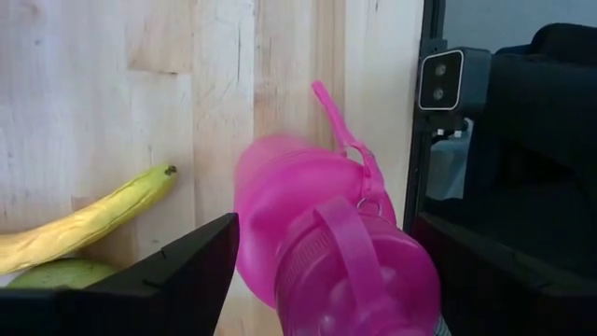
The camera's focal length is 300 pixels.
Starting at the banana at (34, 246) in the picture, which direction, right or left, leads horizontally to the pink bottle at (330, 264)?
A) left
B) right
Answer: B
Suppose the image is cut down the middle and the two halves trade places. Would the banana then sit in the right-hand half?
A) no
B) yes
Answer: B
